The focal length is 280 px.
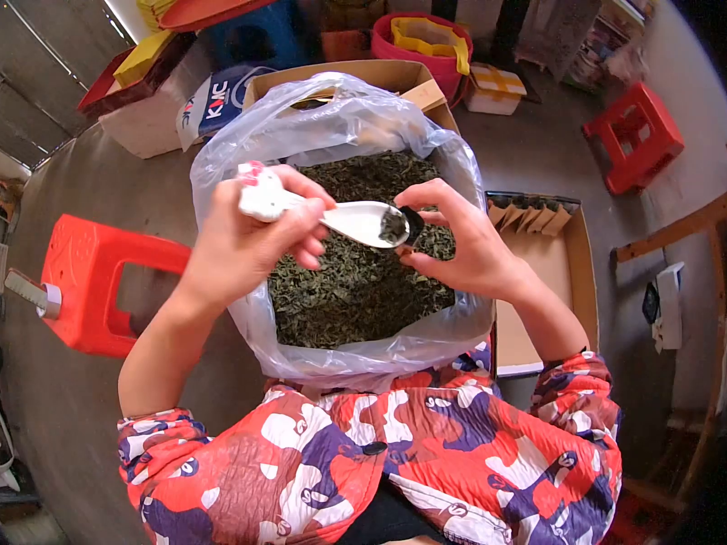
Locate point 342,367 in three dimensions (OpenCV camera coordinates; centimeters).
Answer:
(-2.0, 10.0, 28.2)

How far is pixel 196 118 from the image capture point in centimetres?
57.7

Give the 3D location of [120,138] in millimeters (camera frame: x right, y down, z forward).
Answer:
(-1325, -749, 960)

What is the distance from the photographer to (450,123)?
0.343 m

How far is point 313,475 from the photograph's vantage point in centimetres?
16.6

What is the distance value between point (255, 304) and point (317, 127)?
0.195 m

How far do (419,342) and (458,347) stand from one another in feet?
0.158

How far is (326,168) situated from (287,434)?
305mm

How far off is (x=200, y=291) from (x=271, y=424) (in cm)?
12.7

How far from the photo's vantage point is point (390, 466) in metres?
0.184

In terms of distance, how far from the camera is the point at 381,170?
0.358m

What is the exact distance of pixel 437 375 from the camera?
341 millimetres

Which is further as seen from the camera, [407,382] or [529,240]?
[529,240]

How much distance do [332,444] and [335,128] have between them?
295 millimetres

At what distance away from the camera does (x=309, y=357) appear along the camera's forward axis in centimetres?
27.8

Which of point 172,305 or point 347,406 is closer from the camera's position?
point 172,305

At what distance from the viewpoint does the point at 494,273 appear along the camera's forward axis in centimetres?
23.4

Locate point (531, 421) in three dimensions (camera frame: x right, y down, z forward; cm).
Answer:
(15.0, 12.9, 18.5)

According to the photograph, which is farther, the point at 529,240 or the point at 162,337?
the point at 529,240

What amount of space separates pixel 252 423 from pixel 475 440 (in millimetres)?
201

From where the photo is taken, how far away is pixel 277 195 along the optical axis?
166 mm

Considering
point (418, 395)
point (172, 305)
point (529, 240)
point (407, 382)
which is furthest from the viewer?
point (529, 240)

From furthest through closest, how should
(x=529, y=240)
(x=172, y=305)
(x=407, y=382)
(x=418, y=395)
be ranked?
(x=529, y=240)
(x=407, y=382)
(x=418, y=395)
(x=172, y=305)
